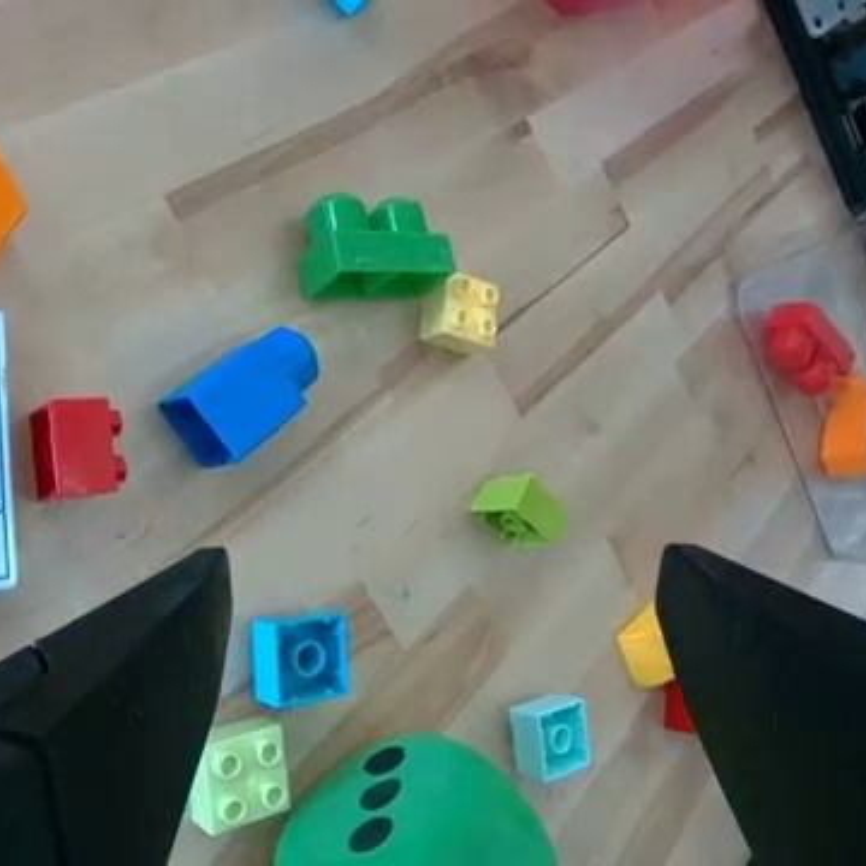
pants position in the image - not found
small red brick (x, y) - x=75, y=446
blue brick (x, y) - x=236, y=393
